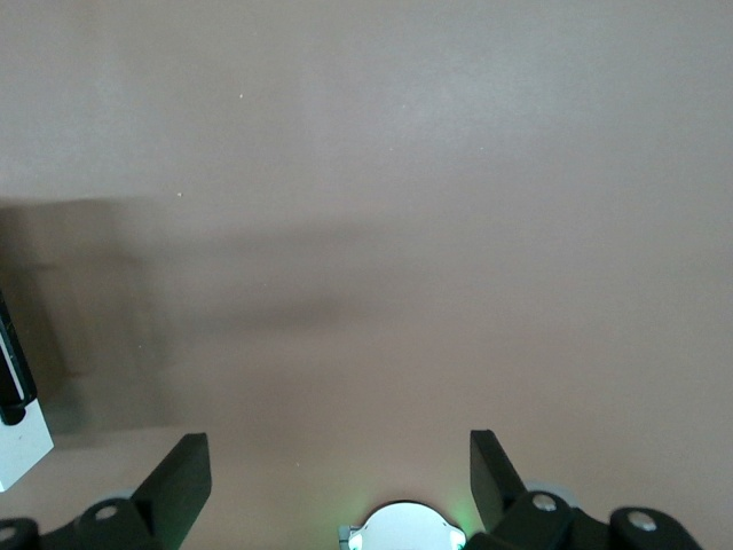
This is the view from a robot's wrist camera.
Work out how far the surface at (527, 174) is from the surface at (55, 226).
approx. 25.4 inches
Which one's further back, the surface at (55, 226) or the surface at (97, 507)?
the surface at (55, 226)
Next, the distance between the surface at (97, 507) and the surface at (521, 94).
approx. 22.7 inches
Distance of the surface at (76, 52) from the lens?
approx. 21.7 inches
